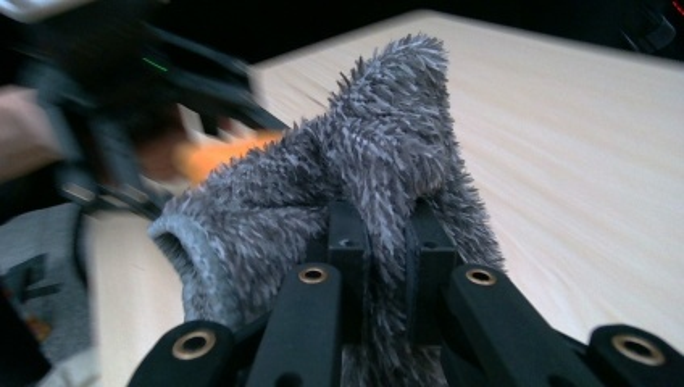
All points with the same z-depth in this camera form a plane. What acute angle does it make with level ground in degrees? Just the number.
50
